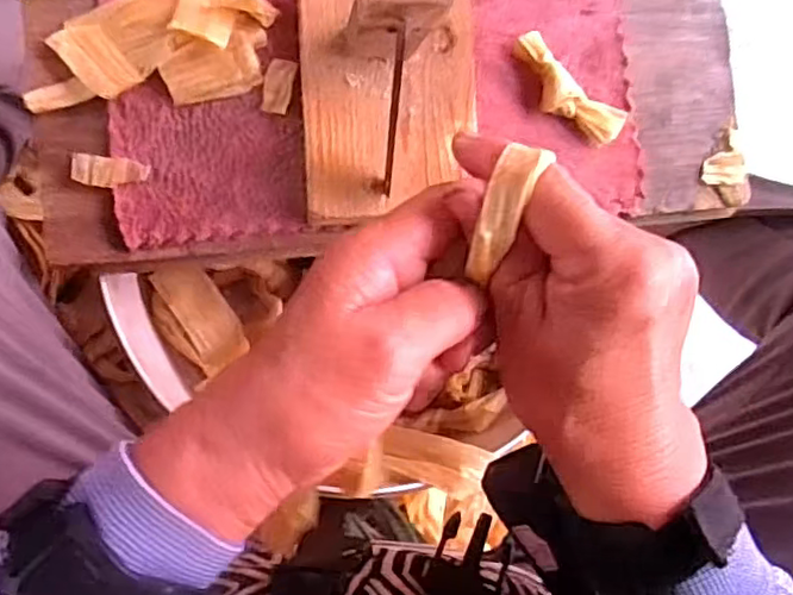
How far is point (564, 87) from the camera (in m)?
0.396
